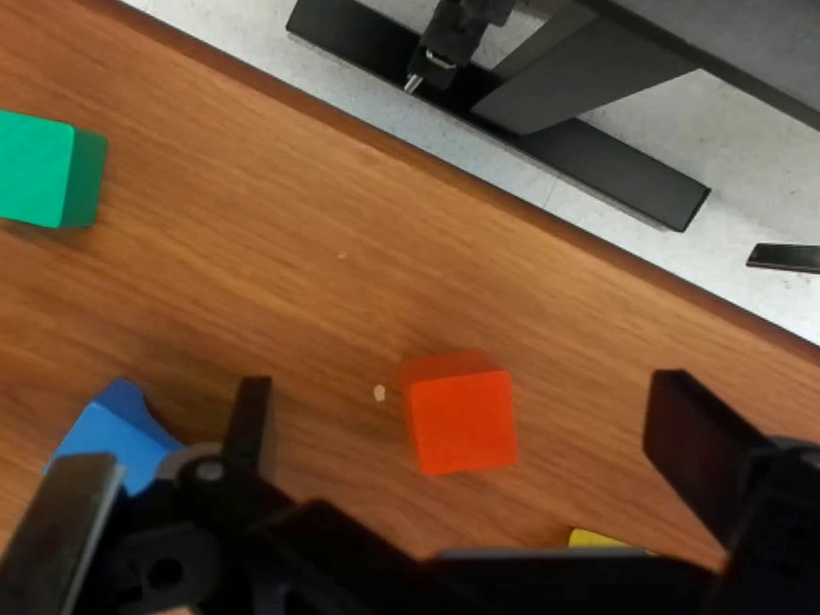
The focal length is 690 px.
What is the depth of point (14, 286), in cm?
22.3
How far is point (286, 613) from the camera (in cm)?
9.8
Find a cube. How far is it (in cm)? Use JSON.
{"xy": [31, 169], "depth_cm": 19.2}
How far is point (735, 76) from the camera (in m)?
0.262
